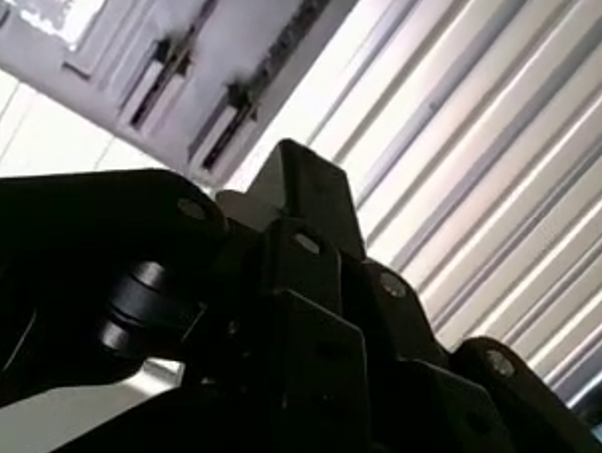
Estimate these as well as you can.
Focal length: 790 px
(1) Which would the camera see as farther away: the spot at (256, 216) or the spot at (559, 208)?
Solution: the spot at (559, 208)
(2) How far back from the lens is the spot at (479, 8)?
Solution: ~0.344 m
(3) what is distance of the spot at (431, 198) to the camera
Solution: ~0.387 m
(4) Next, the distance between the spot at (479, 8) and the spot at (561, 160).
Solution: ~0.087 m
(5) Report the point-to-point distance between the spot at (256, 216) and the spot at (511, 82).
Solution: ~0.260 m
(6) The spot at (511, 82): more than 0.1 m from the lens or not?
Solution: yes
(7) What's the z-distance of the spot at (431, 210) from the camera?
Solution: ~0.390 m
